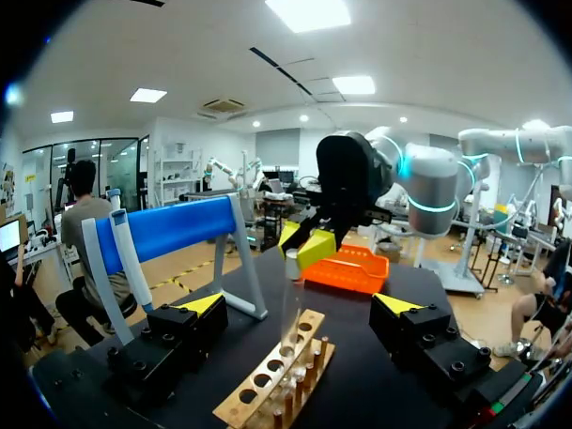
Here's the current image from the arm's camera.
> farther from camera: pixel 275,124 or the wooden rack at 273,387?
Pixel 275,124.
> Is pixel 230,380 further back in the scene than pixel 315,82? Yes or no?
No.
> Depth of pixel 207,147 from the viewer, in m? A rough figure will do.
4.9 meters.
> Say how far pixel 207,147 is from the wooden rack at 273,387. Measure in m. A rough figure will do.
5.6 meters.
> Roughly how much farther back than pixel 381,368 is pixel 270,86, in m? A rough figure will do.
2.7 meters.
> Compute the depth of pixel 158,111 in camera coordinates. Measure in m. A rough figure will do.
3.3 meters.
